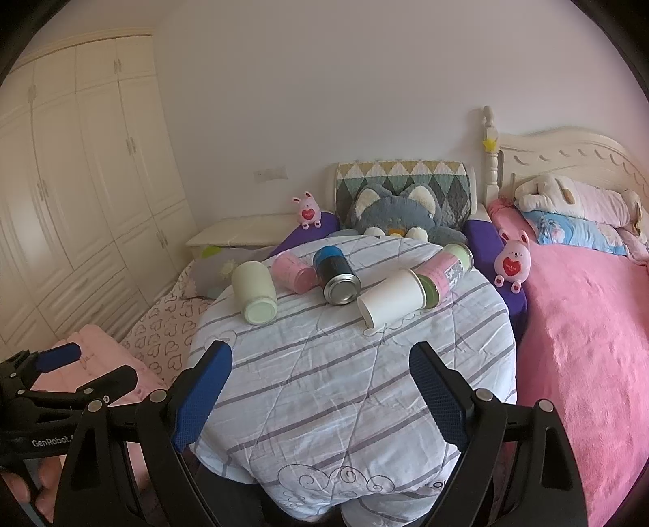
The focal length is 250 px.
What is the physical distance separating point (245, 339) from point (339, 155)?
1.200 metres

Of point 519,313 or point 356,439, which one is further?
point 519,313

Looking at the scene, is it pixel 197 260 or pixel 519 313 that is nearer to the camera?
pixel 519 313

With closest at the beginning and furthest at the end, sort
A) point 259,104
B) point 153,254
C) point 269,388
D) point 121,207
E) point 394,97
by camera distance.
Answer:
1. point 269,388
2. point 394,97
3. point 259,104
4. point 121,207
5. point 153,254

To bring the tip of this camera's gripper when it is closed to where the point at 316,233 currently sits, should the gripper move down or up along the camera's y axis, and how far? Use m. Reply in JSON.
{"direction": "up", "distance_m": 0.227}

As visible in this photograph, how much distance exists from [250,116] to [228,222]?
2.692 ft

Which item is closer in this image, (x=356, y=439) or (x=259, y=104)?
(x=356, y=439)

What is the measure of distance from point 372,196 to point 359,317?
80.0 centimetres

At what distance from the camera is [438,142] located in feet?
3.331

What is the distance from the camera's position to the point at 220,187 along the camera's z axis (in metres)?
1.726

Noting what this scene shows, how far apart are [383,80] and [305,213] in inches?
32.01

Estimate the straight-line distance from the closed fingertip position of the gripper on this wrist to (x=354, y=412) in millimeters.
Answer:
178

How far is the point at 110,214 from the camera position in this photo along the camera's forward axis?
128.0 centimetres

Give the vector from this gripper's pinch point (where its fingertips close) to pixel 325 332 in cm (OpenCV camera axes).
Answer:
(0.9, 4.7, 25.0)

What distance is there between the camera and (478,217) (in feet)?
3.035

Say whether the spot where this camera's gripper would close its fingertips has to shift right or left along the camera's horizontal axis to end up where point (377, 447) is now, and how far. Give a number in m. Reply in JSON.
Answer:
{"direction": "right", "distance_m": 0.060}

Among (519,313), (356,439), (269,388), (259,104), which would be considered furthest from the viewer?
(259,104)

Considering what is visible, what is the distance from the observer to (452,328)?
1.074 feet

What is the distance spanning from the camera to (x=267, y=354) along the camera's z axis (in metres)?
0.358

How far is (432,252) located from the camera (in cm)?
50.6

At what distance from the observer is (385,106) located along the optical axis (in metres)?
1.016

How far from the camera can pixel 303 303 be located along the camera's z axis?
17.60 inches

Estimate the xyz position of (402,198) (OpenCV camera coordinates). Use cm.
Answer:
(35.1, -33.6, 97.7)

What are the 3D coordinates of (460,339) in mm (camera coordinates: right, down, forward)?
(199, 87, 307)

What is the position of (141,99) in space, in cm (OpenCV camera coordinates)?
(-141.6, -142.8, 121.3)

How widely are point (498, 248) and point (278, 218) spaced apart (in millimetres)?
1329

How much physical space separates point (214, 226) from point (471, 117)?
1.865 m
